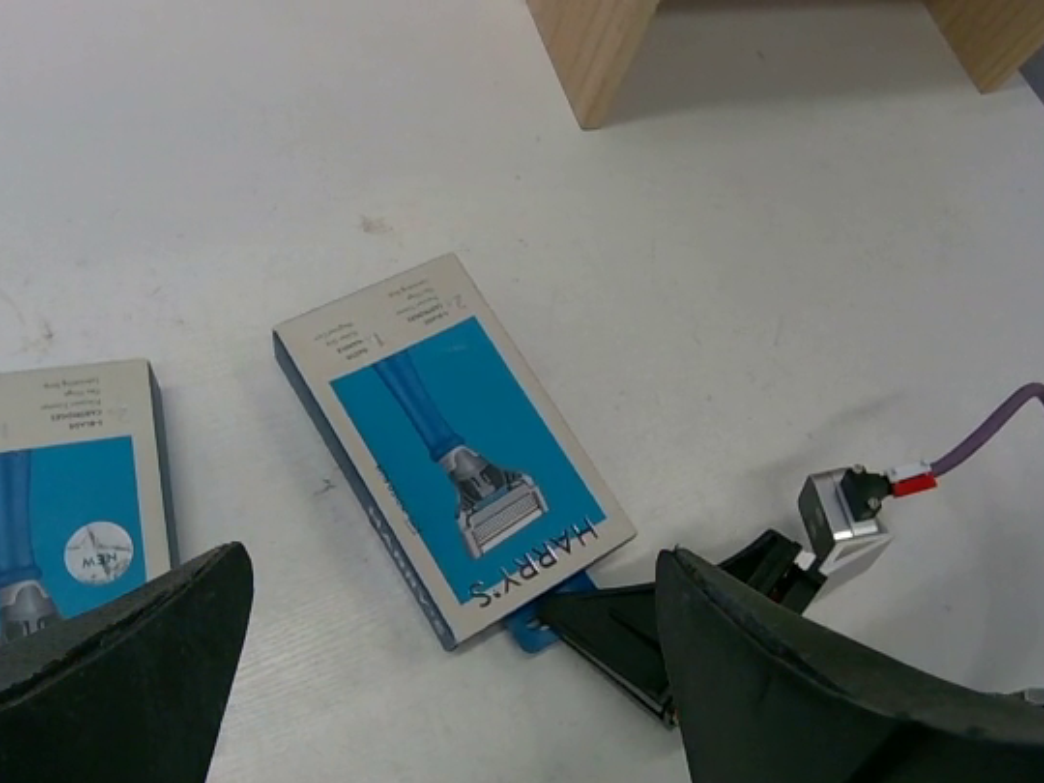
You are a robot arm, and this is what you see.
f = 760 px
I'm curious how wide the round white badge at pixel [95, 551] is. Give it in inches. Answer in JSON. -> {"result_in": 1.1}
